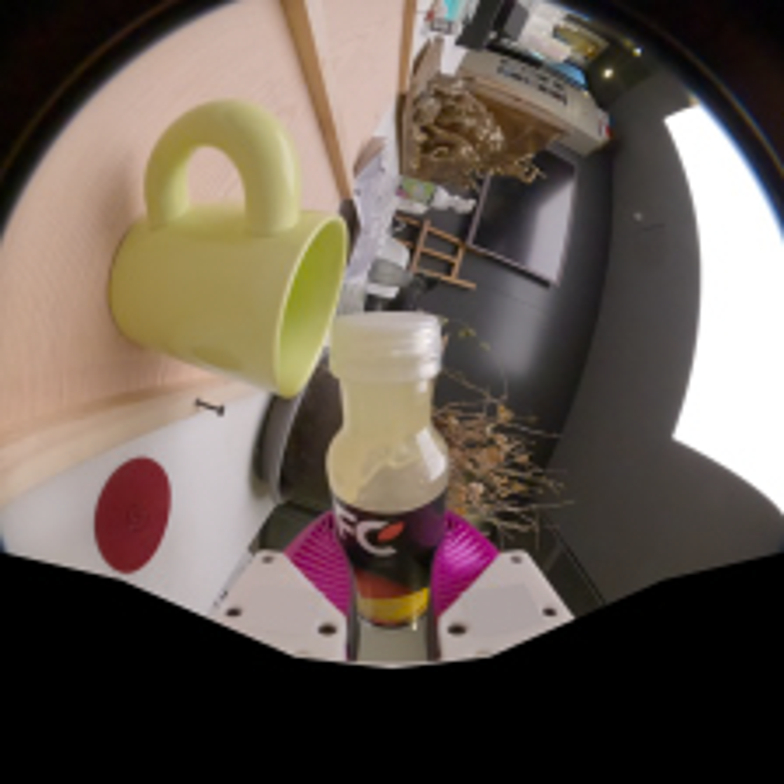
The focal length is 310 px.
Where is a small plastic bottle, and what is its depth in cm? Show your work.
Location: (386, 467)
Edges: (330, 469), (446, 469)
Apparent size = 446 - 330 = 116 px
Actual size ~ 3.8 cm
Depth = focal length * actual size / apparent size = 310 * 3.8 / 116 = 10.2 cm
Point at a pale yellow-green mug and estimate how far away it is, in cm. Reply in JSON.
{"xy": [250, 292], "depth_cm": 8.2}
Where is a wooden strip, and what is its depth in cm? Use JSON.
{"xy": [145, 414], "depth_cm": 12.0}
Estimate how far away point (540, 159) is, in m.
2.04
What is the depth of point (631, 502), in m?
1.53
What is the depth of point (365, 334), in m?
0.08
